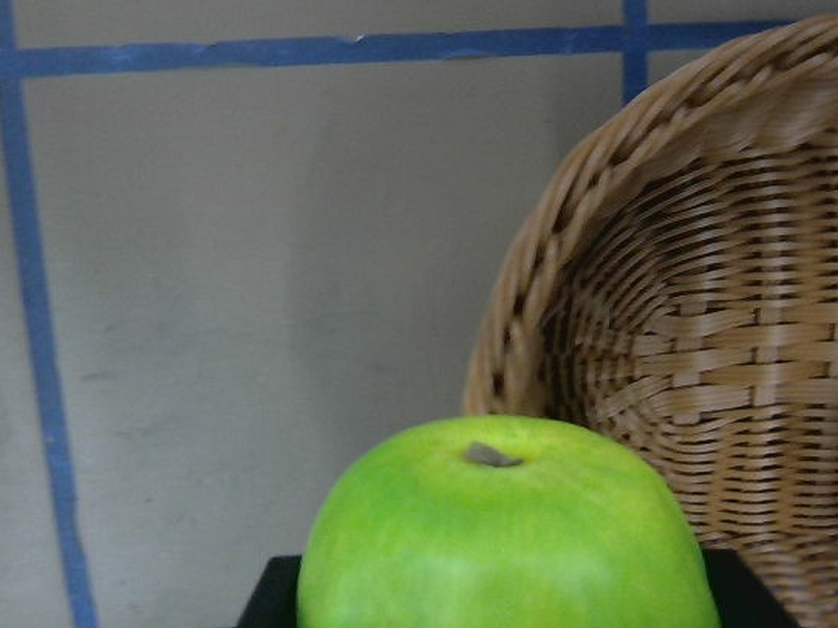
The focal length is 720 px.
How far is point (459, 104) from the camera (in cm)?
27.5
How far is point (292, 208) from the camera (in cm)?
27.6
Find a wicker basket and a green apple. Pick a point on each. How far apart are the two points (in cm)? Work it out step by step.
Wicker basket: at (715, 297), depth: about 28.8 cm
Green apple: at (492, 549), depth: about 11.7 cm
Offset in the image plane: about 11.0 cm
Depth offset = 28.8 - 11.7 = 17.1 cm
Total distance = sqrt(offset in the image plane^2 + depth offset^2) = sqrt(11.0^2 + 17.1^2) = 20.3 cm
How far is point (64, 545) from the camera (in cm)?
29.2
